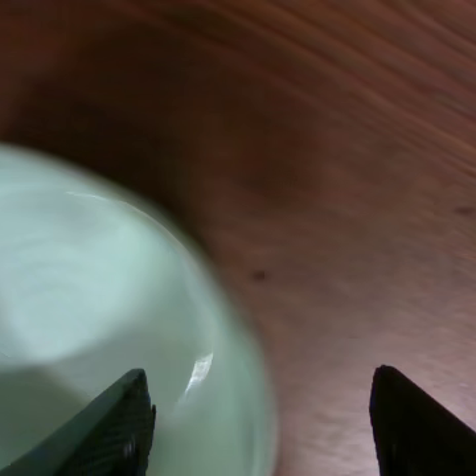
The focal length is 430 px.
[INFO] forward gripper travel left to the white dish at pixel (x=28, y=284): 38 mm
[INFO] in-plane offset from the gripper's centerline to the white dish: left: 70 mm, then up: 4 mm
